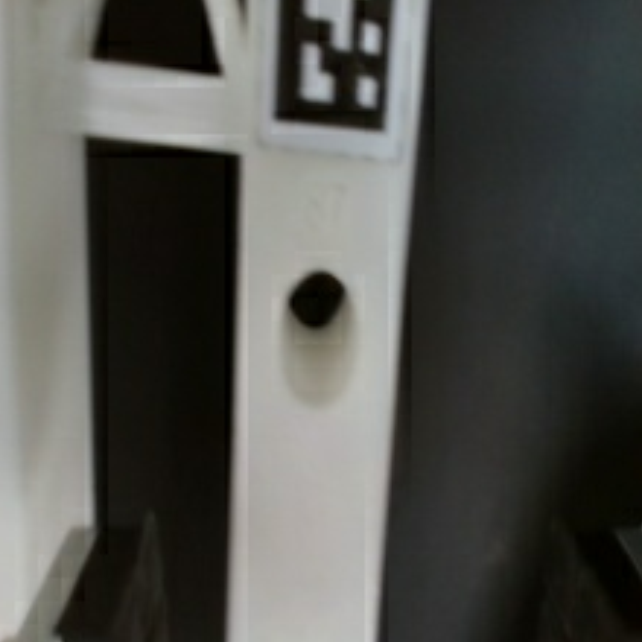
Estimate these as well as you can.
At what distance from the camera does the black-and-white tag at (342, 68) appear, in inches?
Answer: 3.1 inches
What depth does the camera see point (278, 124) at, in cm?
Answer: 8.1 centimeters
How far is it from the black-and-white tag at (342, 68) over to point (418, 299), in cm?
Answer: 4.8 centimeters
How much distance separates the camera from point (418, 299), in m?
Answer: 0.117 meters
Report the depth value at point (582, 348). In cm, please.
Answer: 12.1 centimeters
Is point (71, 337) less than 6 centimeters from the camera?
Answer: no
